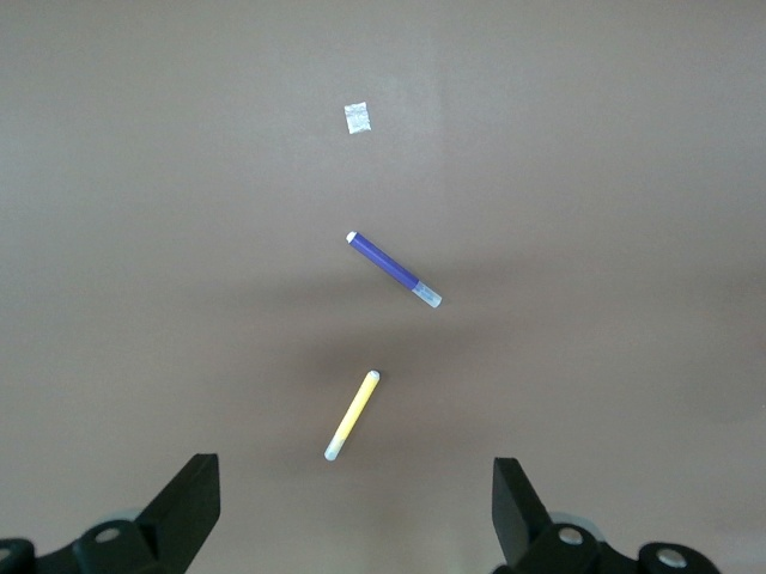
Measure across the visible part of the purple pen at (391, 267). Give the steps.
True size: about 13.3 cm
Edge pixels: (348, 234), (438, 303)
Apparent size = sqrt((438 - 348)^2 + (303 - 234)^2) = 113 px
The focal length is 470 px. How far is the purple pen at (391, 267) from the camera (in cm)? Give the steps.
Distance from the camera = focal length * true size / apparent size = 470 * 13.3 / 113 = 55.3 cm
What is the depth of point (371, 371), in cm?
57.0
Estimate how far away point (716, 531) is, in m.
0.63
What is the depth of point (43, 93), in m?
0.49
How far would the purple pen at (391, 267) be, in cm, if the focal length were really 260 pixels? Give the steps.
Distance from the camera = focal length * true size / apparent size = 260 * 13.3 / 113 = 30.6 cm
